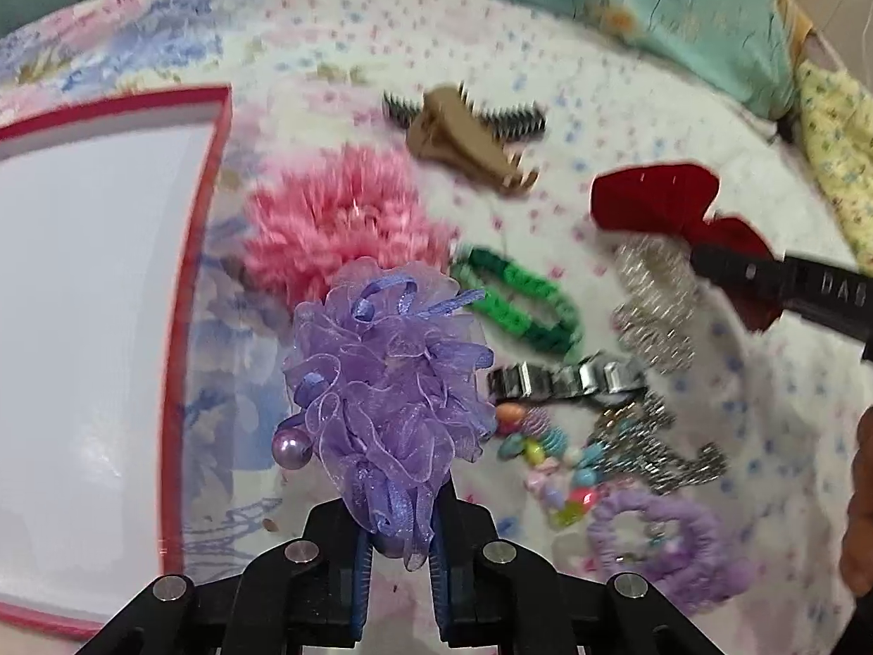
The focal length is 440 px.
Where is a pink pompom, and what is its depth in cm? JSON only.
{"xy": [341, 219], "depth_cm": 17.9}
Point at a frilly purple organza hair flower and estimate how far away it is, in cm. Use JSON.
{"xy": [388, 379], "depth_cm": 10.3}
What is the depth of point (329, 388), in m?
0.098
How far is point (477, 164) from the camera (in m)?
0.252
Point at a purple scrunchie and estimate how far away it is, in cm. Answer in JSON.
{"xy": [663, 541], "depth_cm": 14.0}
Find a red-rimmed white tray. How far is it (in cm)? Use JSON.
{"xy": [184, 288], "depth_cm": 16.4}
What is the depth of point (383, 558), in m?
0.148
